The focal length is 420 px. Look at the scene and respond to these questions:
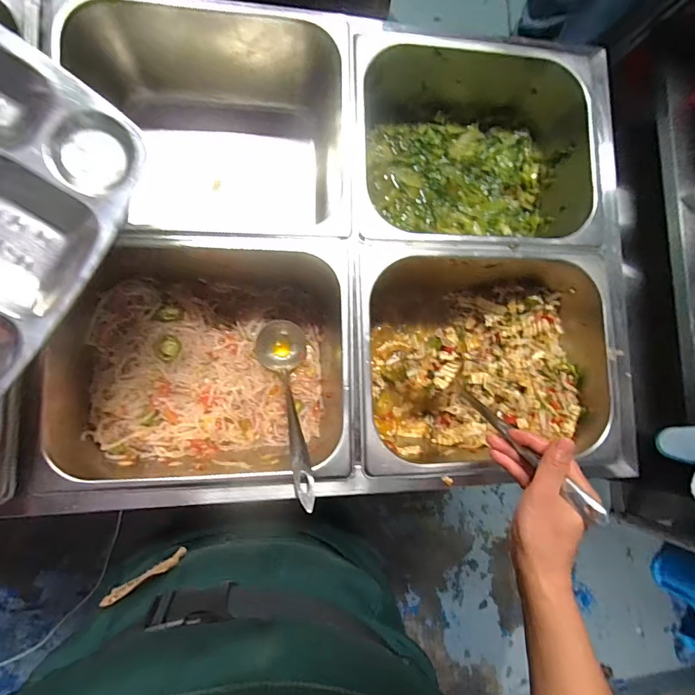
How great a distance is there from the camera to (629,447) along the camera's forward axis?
1.709ft

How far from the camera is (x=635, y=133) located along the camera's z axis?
1370mm

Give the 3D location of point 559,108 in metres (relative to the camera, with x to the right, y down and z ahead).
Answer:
(0.291, -0.329, 0.578)

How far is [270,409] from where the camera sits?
57.1cm

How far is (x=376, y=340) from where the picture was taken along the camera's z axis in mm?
611

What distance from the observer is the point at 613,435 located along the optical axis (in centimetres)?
51.0

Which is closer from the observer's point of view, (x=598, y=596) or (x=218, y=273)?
(x=218, y=273)

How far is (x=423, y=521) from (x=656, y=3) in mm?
1720

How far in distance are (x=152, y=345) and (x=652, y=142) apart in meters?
1.579

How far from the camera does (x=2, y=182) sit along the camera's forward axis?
0.329 meters

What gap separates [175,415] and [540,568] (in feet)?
1.375

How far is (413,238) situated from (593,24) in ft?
3.997

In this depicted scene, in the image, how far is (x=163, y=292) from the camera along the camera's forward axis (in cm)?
54.1

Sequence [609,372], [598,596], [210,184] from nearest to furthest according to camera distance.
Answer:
[609,372], [210,184], [598,596]

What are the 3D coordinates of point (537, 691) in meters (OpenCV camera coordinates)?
(0.156, 0.283, 0.345)

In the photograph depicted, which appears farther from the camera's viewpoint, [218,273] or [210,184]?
[210,184]

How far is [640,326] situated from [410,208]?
1234 millimetres

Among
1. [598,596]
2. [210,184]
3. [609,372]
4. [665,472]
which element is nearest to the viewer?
[609,372]

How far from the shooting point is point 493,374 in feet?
1.957

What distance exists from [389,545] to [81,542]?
0.929 metres

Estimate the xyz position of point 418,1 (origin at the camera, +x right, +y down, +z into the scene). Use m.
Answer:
(0.275, -1.339, 1.626)

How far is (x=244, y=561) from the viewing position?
0.332 m

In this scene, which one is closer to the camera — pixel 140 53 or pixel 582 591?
pixel 140 53
